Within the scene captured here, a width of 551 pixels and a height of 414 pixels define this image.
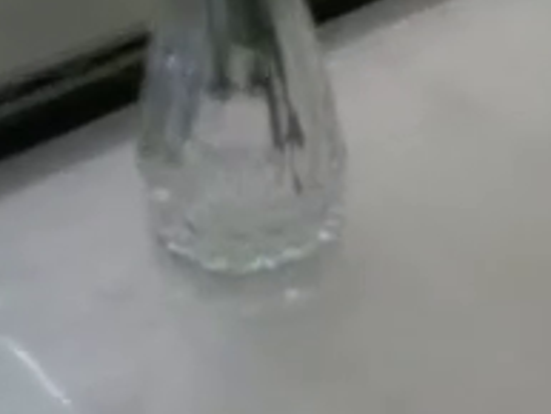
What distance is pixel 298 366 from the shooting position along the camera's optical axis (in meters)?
0.294

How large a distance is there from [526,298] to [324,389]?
80 millimetres

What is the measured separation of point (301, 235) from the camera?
32.5 cm

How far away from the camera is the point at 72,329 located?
0.310 metres

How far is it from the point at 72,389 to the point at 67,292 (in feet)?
0.131

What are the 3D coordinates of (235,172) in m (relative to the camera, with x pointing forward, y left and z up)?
(0.305, 0.011, 0.010)

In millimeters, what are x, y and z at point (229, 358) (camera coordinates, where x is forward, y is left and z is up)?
(298, 14, -48)

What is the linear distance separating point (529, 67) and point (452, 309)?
0.149 m

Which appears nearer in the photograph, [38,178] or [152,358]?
[152,358]

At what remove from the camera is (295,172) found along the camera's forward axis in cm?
31.0

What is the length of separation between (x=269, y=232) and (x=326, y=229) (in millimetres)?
23

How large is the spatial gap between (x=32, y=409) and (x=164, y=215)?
7.7 centimetres

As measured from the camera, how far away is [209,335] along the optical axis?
0.305 m

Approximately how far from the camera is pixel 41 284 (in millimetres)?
324

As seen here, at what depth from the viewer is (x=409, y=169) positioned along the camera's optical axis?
0.361m

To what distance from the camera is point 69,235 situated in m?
0.340

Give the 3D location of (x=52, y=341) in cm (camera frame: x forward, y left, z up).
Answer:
(30.7, 6.8, -4.3)

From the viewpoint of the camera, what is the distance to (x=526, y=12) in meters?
0.439

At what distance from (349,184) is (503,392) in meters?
0.107
